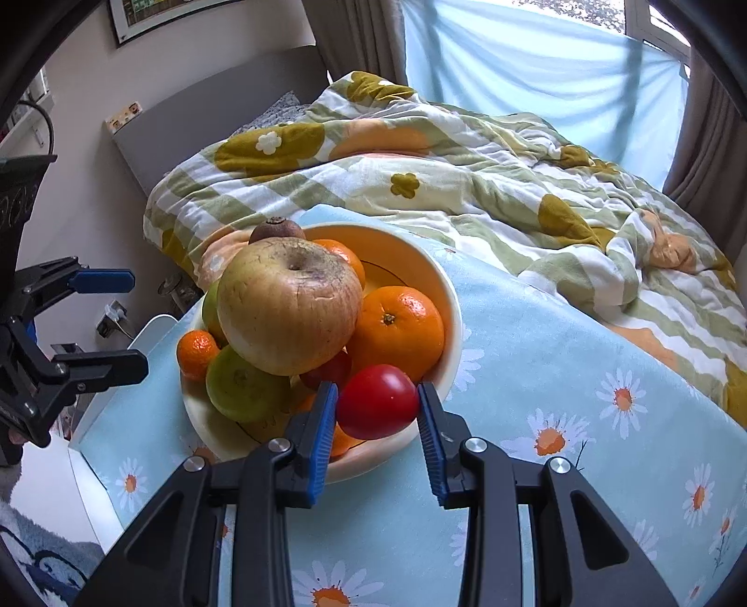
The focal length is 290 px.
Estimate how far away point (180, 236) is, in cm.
68.7
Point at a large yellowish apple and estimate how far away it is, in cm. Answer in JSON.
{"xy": [287, 306], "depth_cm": 11.0}
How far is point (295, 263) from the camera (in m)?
0.13
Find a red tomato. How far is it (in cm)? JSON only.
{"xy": [377, 401], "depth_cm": 10.6}
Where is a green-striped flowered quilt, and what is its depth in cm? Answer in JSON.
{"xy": [467, 177], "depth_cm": 54.8}
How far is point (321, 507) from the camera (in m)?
0.15
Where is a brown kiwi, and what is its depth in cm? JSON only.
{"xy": [276, 229], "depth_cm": 19.9}
